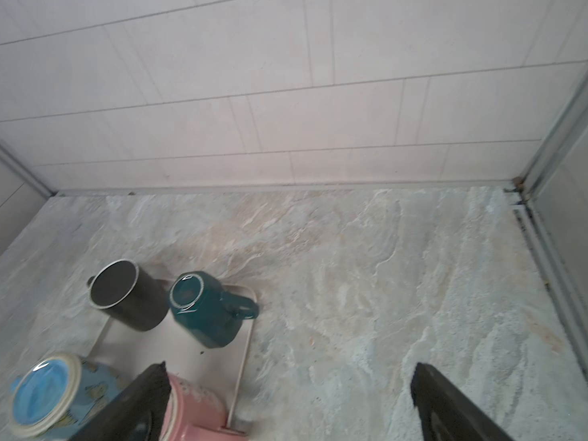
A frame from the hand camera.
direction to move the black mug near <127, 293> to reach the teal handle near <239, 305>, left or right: right
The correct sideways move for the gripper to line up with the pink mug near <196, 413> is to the left.
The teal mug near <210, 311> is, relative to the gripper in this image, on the left.
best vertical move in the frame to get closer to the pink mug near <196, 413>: down
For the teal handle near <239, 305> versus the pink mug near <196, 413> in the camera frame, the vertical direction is up.
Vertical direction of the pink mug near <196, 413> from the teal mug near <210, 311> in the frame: down
